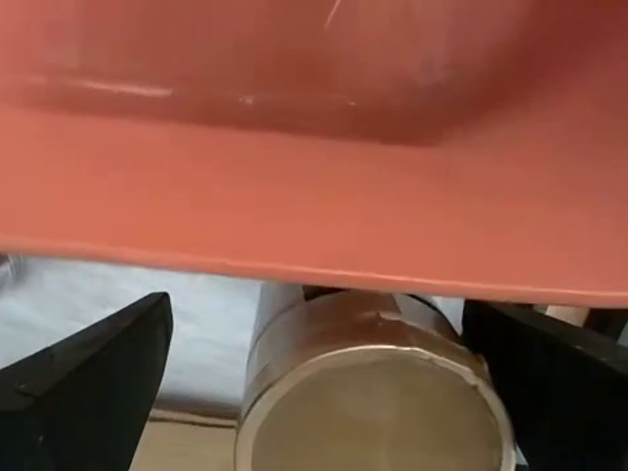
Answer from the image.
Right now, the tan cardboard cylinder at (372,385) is 3.0 cm from the gripper tips.
